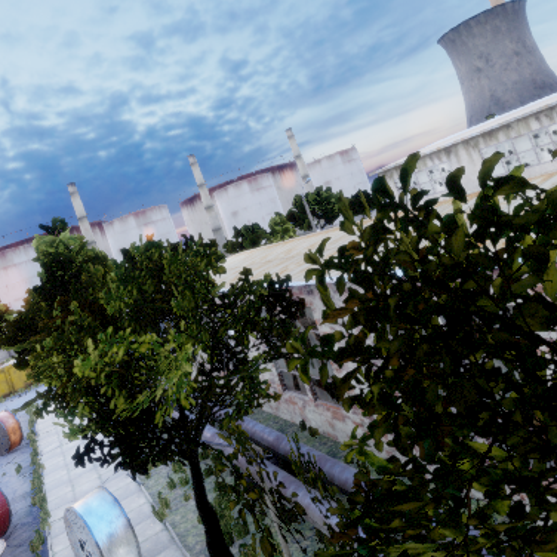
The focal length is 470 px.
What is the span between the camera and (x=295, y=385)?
69.9ft

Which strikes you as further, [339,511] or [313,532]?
[313,532]

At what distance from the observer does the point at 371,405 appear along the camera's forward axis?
8.29 ft

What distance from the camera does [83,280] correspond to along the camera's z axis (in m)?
20.8

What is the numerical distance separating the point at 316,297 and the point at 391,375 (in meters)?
11.4

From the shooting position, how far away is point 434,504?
6.06 ft

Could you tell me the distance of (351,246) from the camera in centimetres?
230

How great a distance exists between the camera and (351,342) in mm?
2473

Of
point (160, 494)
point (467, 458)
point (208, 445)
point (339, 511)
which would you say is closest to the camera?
point (339, 511)

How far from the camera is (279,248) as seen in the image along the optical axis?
24044 mm

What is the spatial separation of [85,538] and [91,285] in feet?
37.6

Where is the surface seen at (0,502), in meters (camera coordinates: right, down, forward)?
(-9.10, 7.23, 15.44)

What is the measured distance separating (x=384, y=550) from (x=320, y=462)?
10774mm

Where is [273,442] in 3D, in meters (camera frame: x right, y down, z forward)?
(-0.27, 4.41, 14.05)

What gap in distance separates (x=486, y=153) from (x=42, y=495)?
46.0 meters

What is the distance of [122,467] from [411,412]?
358 inches

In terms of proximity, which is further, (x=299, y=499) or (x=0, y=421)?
(x=0, y=421)

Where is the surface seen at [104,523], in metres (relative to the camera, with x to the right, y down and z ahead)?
(-4.11, 5.59, 11.42)

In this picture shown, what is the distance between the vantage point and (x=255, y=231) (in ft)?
215

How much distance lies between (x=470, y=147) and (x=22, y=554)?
108ft

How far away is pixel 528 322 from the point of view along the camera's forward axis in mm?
2263

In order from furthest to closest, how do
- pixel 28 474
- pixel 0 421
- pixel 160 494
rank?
pixel 0 421 → pixel 28 474 → pixel 160 494

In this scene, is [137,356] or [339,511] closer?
[339,511]
